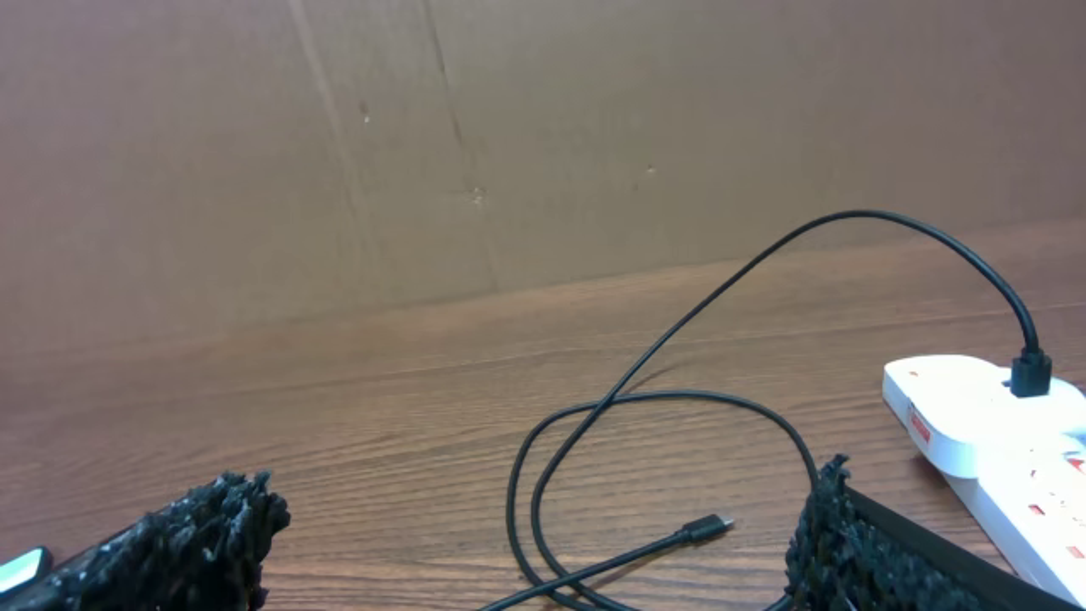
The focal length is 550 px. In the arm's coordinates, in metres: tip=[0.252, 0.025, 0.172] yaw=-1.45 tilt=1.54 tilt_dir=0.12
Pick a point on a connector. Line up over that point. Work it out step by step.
Connector: at (1030, 367)
Where the gripper would land: below the picture
Offset right in the picture ≈ 0.213 m
Offset up in the picture ≈ 0.148 m
Picture right, in the arm's axes = (cos(yaw), sin(yaw)) = (cos(-1.45), sin(-1.45)) = (0.121, -0.993)
Picture up, in the arm's axes = (-sin(yaw), cos(yaw)) = (0.993, 0.121)
Move = offset right × picture right + offset up × picture up = 0.213 × (0.121, -0.993) + 0.148 × (0.993, 0.121) = (0.173, -0.194) m
New position = tip + move = (0.252, 0.025) + (0.173, -0.194) = (0.425, -0.169) m
Distance to move = √(0.173² + (-0.194)²) = 0.260 m
Lined up before the move (within 0.02 m)? 0.260 ≥ 0.02, so no
